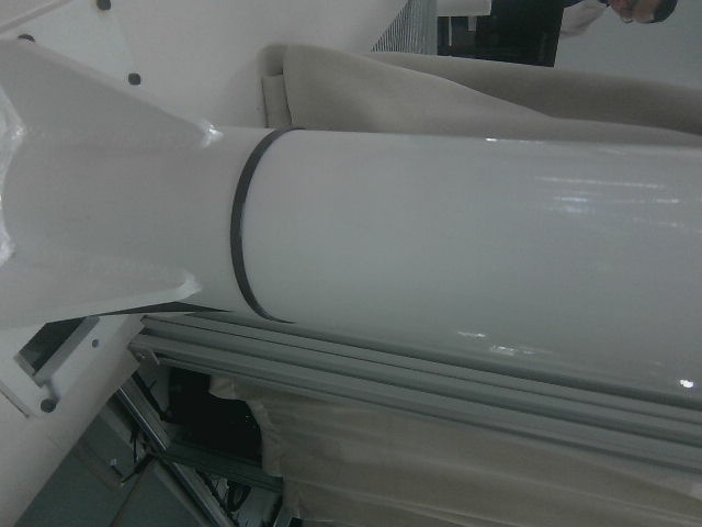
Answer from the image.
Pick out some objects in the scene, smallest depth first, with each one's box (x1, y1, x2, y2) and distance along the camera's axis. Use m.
1. aluminum profile frame: [131, 315, 702, 474], 0.346 m
2. beige fabric: [283, 46, 702, 146], 0.611 m

